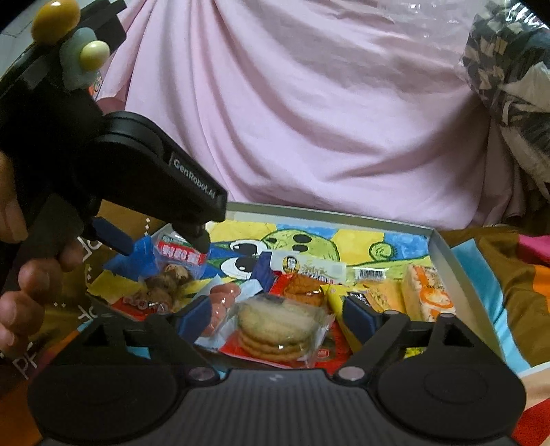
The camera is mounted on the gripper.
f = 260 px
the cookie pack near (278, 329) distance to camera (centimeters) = 14.0
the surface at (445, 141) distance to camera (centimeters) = 36.4
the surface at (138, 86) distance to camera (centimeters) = 41.4
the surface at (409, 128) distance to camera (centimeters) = 36.8
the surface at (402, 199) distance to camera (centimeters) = 37.3
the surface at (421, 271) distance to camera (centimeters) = 21.9
